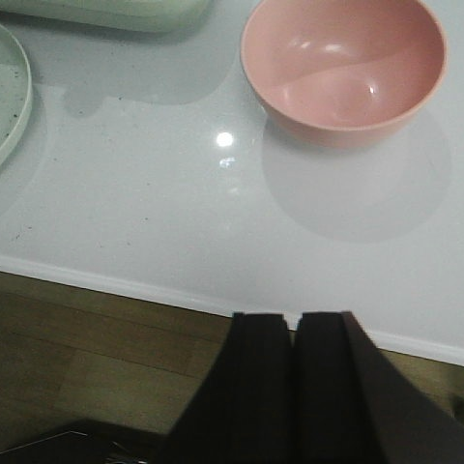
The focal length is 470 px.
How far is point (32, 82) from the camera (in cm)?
37.4
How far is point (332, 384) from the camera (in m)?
0.086
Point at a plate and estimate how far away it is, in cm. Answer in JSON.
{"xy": [4, 76], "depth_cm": 37.0}
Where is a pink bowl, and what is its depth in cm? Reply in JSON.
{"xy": [339, 72], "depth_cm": 36.9}
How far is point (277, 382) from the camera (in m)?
0.084
